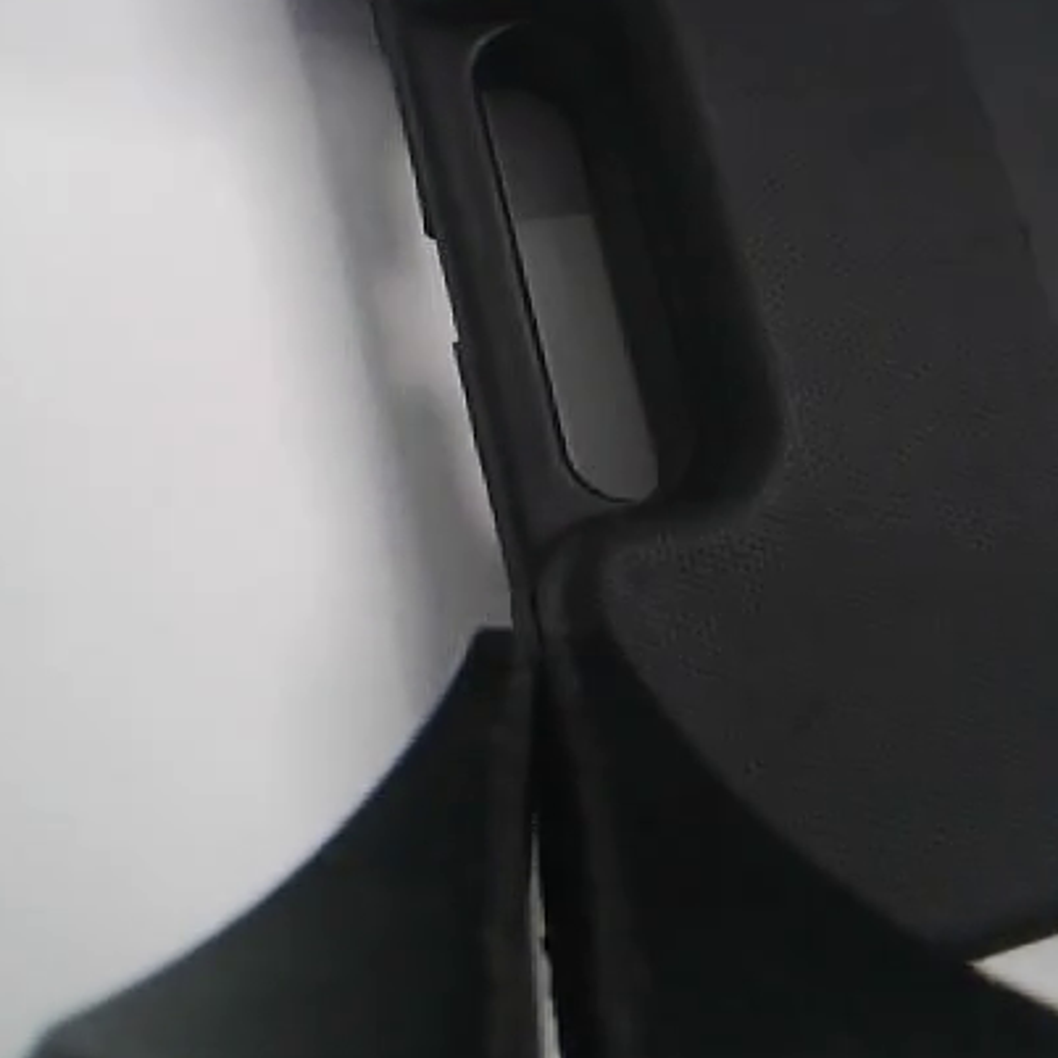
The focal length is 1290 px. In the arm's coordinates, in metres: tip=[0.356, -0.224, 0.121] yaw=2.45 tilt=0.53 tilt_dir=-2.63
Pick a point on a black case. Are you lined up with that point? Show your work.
Black case: at (980, 151)
Going straight down, the gripper lands at: (388, 681)
Offset right in the image ≈ 0.105 m
Offset up in the image ≈ 0.100 m
Image right, in the arm's axes = (cos(yaw), sin(yaw)) = (cos(2.45), sin(2.45)) = (-0.770, 0.638)
Image up, in the arm's axes = (-sin(yaw), cos(yaw)) = (-0.638, -0.770)
Move = offset right × image right + offset up × image up = 0.105 × (-0.770, 0.638) + 0.100 × (-0.638, -0.770) = (-0.145, -0.010) m
Target = tip + move = (0.356, -0.224) + (-0.145, -0.010) = (0.211, -0.234) m
Length of the move = √((-0.145)² + (-0.010)²) = 0.145 m
Lined up (within 0.02 m)? 0.145 ≥ 0.02, so no
